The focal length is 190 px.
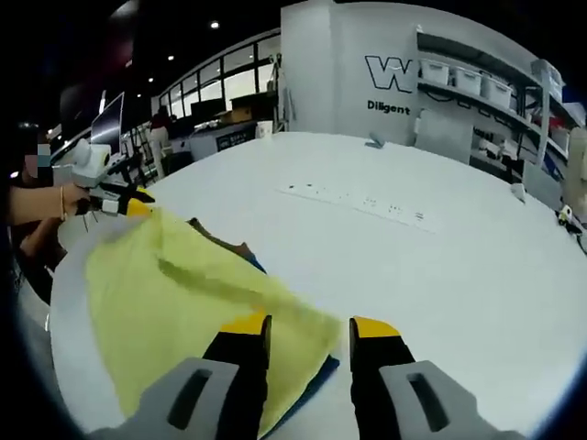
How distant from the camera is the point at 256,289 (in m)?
0.163

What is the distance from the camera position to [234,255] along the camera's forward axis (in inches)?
7.88

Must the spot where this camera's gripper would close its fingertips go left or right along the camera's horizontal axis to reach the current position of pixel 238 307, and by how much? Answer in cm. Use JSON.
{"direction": "left", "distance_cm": 6.6}

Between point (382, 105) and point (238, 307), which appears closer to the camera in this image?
point (238, 307)

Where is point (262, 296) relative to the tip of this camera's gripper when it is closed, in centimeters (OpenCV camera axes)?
(-4.4, 0.4, 3.0)

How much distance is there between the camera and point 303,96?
2185mm

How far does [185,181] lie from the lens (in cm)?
47.0

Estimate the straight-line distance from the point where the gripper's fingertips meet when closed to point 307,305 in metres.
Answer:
0.023

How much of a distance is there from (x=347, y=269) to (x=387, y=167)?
37.3cm

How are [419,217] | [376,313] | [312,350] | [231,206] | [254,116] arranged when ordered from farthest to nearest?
[254,116], [231,206], [419,217], [376,313], [312,350]

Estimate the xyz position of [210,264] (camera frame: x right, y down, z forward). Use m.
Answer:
(-0.096, 0.040, 0.188)

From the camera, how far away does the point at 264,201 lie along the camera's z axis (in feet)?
1.099

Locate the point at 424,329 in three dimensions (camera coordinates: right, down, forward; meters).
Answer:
(0.112, 0.093, 0.132)

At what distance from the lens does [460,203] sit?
0.306 metres

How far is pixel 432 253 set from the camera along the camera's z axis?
8.15 inches

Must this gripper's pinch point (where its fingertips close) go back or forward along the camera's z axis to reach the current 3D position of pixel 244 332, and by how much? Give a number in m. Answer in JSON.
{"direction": "back", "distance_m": 0.044}

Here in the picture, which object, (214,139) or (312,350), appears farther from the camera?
(214,139)

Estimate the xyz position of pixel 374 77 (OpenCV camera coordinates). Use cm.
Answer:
(86.1, -175.0, 164.4)

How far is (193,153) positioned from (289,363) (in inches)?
108.70

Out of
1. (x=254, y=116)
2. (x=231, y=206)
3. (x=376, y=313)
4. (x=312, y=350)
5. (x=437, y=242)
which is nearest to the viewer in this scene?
(x=312, y=350)

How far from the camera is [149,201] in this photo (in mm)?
307

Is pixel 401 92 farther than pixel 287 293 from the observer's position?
Yes

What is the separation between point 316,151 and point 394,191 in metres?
0.325

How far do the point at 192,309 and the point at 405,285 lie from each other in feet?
0.707

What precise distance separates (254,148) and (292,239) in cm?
56.8

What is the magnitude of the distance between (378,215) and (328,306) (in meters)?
0.172

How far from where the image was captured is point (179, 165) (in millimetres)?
2272
